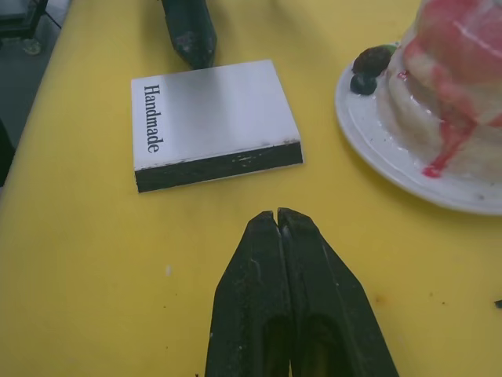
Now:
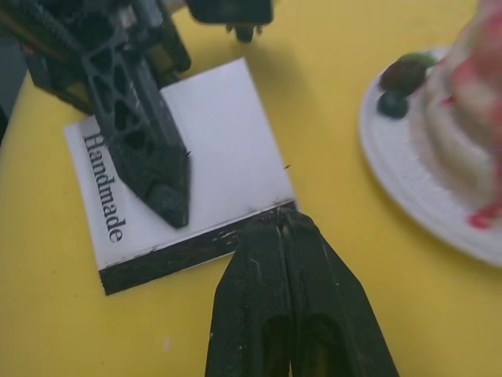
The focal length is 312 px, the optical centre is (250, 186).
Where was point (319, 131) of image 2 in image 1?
[300, 108]
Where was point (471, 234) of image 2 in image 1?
[425, 182]
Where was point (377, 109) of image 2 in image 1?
[350, 88]
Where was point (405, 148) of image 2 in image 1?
[372, 117]
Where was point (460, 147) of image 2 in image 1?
[413, 109]
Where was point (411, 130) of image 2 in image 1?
[377, 104]
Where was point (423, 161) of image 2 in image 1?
[386, 126]
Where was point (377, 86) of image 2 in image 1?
[351, 70]
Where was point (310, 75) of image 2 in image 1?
[294, 65]
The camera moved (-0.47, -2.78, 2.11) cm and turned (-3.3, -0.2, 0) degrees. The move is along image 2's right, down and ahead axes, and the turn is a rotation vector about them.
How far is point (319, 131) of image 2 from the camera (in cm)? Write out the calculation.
In image 1: (300, 108)
Lens distortion: small
With the camera's turn undone = (300, 108) rotated by (3.3, 0.2, 0) degrees = (302, 89)
Disparity in y = 89 − 131 = -42 px
Pixels from centre = 89 − 186 = -97 px
Depth = (focal length × move down − pixels from centre × move ahead) / disparity = (312 × (-2.78) − (-97) × 2.11) / (-42) = (-867.36 − (-204.67)) / (-42) = -662.69 / (-42) = 15.8 cm
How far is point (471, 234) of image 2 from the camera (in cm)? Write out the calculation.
In image 1: (425, 182)
Lens distortion: small
With the camera's turn undone = (425, 182) rotated by (3.3, 0.2, 0) degrees = (427, 164)
Disparity in y = 164 − 234 = -70 px
Pixels from centre = 164 − 186 = -22 px
Depth = (focal length × move down − pixels from centre × move ahead) / disparity = (312 × (-2.78) − (-22) × 2.11) / (-70) = (-867.36 − (-46.42)) / (-70) = -820.94 / (-70) = 11.7 cm
